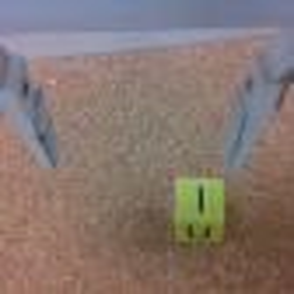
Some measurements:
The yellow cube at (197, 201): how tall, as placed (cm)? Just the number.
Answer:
3.5
